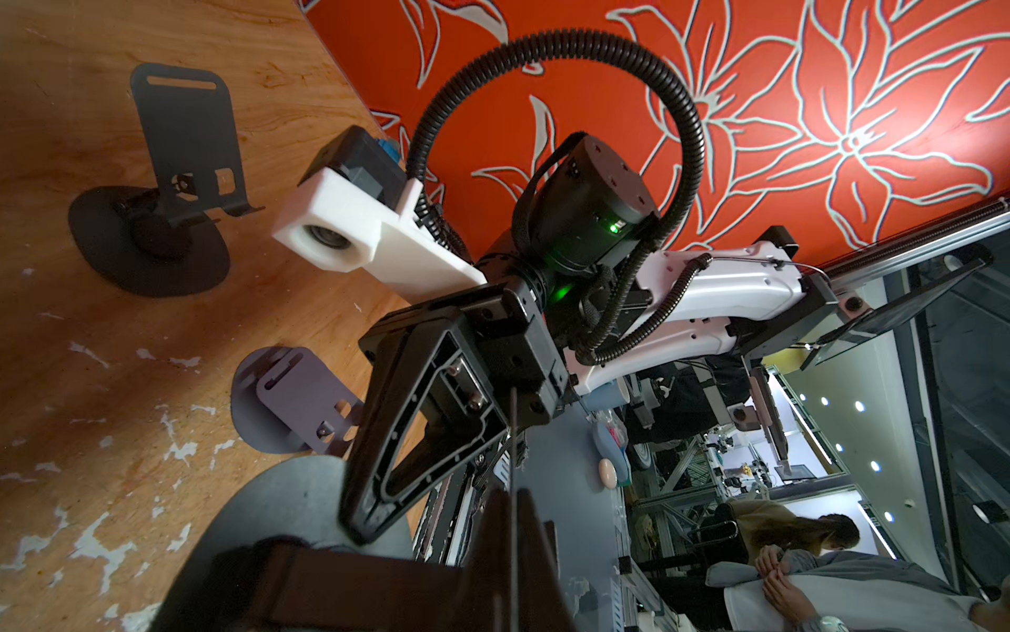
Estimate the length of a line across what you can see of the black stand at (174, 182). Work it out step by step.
Physical span ≈ 14.3 cm
Opposite edges: (125, 289), (222, 81)
Apparent span = √((222 - 125)² + (289 - 81)²) = 230 px
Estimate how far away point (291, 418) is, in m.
0.268
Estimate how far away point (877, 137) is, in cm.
55.3
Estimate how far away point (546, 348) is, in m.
0.193
